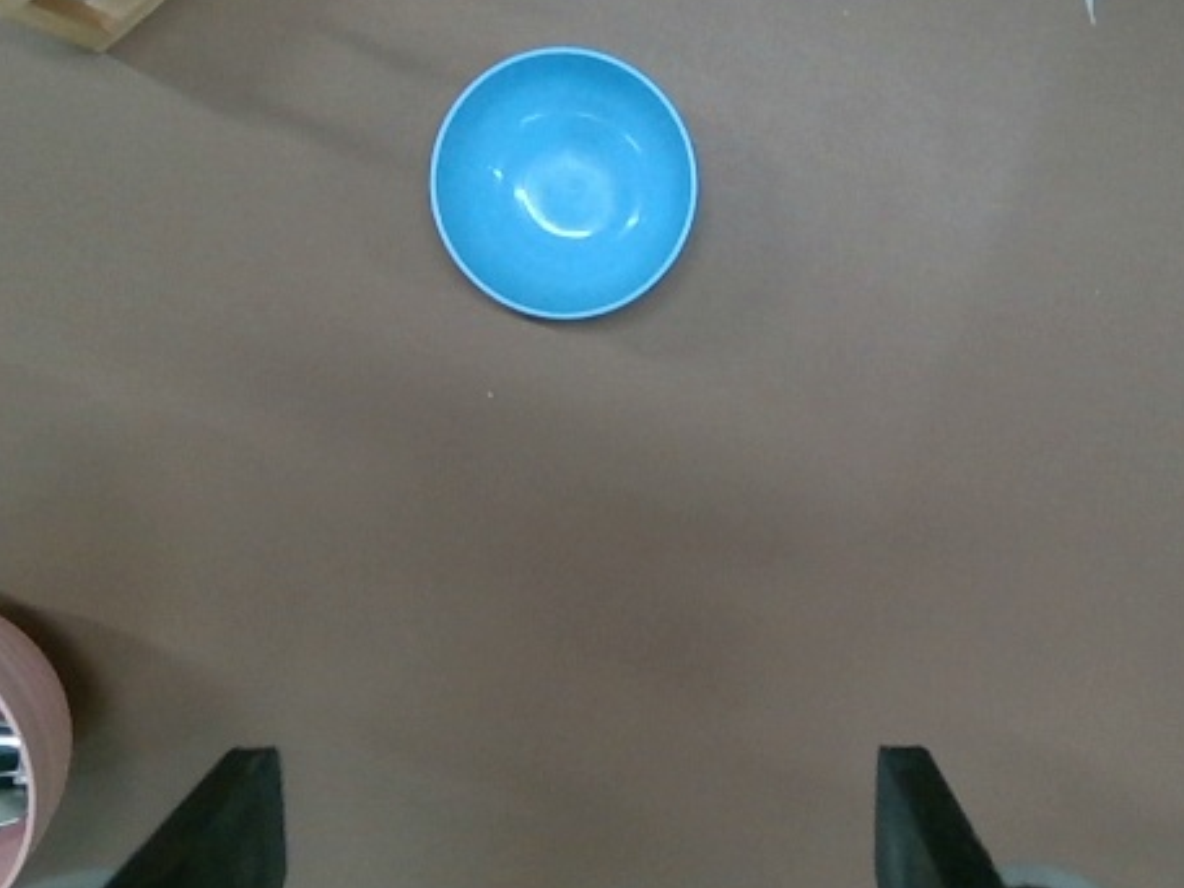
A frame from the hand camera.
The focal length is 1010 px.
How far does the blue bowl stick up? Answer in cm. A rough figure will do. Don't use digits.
five centimetres
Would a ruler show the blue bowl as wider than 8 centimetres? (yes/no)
yes
